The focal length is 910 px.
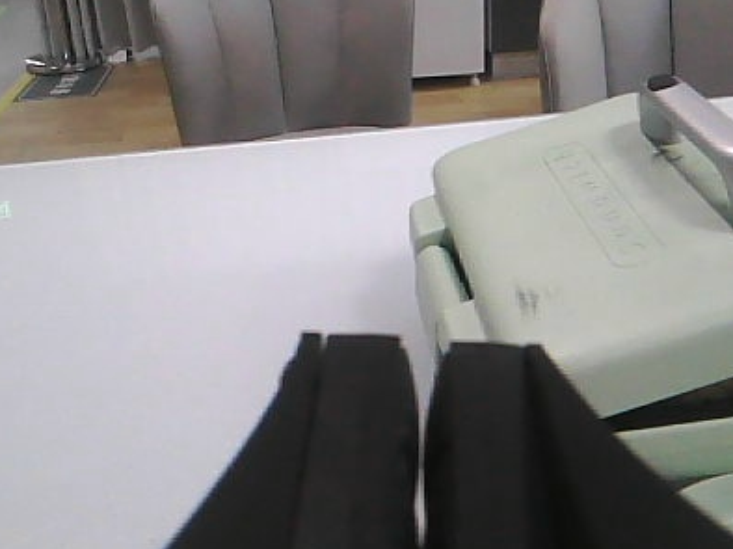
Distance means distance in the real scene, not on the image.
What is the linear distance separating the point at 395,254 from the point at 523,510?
2.043ft

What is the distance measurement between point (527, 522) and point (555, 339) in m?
0.33

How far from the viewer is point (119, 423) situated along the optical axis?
1.807 feet

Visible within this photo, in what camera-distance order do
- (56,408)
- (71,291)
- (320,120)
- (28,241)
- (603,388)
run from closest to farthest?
(603,388)
(56,408)
(71,291)
(28,241)
(320,120)

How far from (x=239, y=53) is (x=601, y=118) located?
1.24 m

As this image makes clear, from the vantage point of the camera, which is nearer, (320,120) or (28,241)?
(28,241)

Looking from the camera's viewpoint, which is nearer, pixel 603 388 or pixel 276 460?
pixel 276 460

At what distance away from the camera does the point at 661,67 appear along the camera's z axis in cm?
141.2

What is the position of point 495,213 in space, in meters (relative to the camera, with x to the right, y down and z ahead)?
(0.074, -0.035, 0.517)

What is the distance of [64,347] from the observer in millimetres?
627

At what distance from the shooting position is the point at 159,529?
0.47 metres

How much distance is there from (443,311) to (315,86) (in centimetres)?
137.3

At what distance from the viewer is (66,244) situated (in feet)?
2.50

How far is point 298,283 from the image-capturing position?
680 mm

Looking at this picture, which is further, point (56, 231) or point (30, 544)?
point (56, 231)

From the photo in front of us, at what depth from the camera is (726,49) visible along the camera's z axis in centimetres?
137.7

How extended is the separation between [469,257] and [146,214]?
1.287 ft

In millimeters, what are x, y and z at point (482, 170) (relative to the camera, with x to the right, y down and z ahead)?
(73, -65, 565)

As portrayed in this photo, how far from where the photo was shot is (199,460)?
1.698ft

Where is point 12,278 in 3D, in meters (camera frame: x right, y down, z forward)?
(-0.267, 0.001, 0.719)

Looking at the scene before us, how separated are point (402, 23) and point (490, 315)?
4.332 ft

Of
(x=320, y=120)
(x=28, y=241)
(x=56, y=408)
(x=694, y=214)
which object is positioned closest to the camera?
(x=694, y=214)

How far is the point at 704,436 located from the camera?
418 millimetres
